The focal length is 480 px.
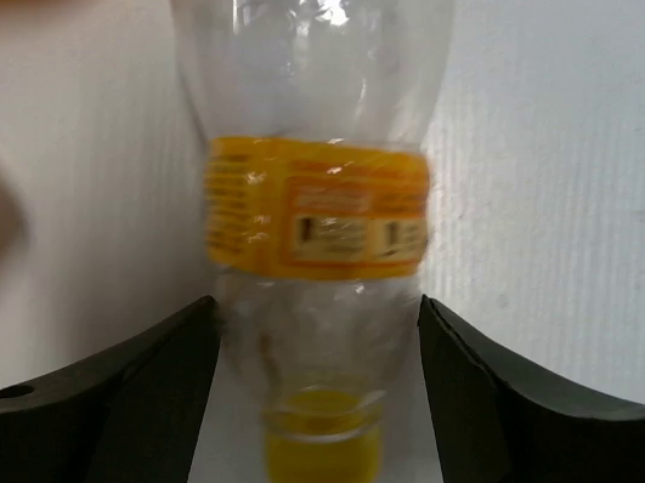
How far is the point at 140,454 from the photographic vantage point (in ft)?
0.30

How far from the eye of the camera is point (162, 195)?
0.15m

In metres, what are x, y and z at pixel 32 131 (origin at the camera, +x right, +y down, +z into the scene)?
(-0.089, -0.034, 0.149)

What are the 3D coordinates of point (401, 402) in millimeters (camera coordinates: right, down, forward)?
(26, 52, 152)

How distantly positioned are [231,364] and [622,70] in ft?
0.51

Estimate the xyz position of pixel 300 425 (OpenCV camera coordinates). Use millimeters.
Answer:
(-6, 52, 133)

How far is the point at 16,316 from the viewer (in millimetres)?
150

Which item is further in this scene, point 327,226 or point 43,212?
point 43,212

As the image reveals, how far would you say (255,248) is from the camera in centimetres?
11.8

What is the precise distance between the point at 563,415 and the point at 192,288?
117 millimetres

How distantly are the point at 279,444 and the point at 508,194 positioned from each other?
0.342 feet

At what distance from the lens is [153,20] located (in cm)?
14.8

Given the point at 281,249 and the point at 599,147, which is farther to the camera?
the point at 599,147

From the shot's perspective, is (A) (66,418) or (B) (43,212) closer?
(A) (66,418)

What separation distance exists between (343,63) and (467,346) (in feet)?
0.28

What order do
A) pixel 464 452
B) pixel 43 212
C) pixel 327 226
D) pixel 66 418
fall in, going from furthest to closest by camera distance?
1. pixel 43 212
2. pixel 327 226
3. pixel 464 452
4. pixel 66 418

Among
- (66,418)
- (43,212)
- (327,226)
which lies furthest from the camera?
(43,212)

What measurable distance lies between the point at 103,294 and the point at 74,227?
22 mm

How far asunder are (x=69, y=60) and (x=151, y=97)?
0.088ft

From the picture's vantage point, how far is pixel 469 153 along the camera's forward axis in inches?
5.92

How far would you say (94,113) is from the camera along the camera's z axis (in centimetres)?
14.9

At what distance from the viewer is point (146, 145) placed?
0.15 metres

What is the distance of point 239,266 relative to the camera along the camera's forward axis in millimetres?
121
